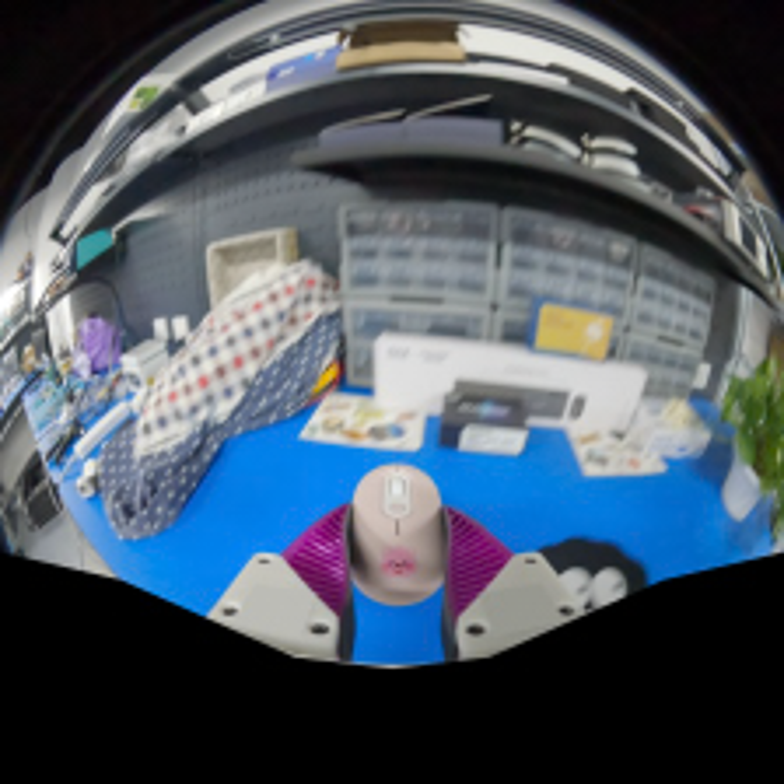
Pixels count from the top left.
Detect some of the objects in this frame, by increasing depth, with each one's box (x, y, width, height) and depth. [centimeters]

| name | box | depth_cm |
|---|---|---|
| checkered cloth | [98, 315, 242, 224] | 32.1 |
| yellow card | [536, 304, 76, 56] | 45.3 |
| sticker sheet | [567, 430, 101, 46] | 46.2 |
| black small box | [441, 382, 87, 73] | 48.3 |
| checkered cloth | [136, 262, 204, 196] | 51.9 |
| cardboard box | [374, 332, 274, 98] | 54.8 |
| sticker sheet | [301, 392, 123, 60] | 57.4 |
| beige basket | [206, 228, 92, 80] | 74.4 |

